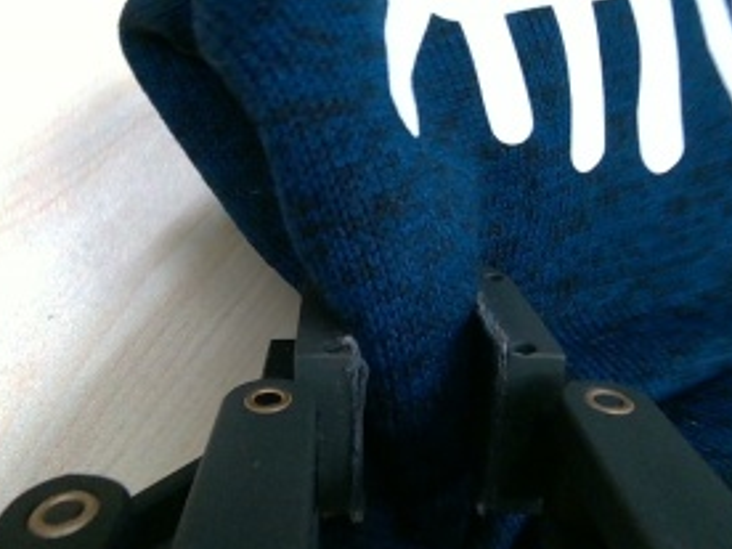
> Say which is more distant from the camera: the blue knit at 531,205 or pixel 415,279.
the blue knit at 531,205
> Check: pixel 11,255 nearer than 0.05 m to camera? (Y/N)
N
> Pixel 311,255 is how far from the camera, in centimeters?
8.3 cm
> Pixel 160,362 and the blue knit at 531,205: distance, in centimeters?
9.0 cm
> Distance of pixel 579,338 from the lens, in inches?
5.3 in
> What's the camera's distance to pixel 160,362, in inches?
5.2 in
